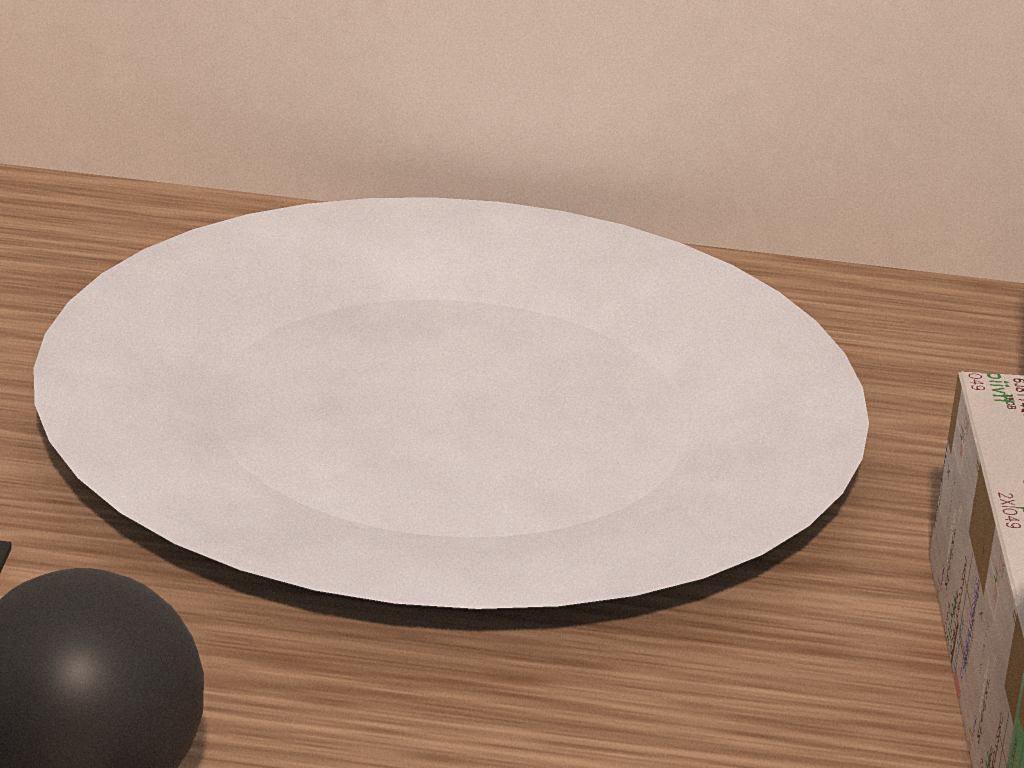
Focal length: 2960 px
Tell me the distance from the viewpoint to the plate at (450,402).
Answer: approximately 0.920 metres
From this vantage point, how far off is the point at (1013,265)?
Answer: approximately 1.025 metres
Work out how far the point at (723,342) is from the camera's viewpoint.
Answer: approximately 0.952 metres
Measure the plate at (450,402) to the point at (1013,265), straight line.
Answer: approximately 0.224 metres
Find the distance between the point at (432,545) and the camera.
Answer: approximately 0.840 metres
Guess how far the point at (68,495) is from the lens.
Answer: approximately 0.865 metres
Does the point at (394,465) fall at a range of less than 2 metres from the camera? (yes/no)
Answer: yes
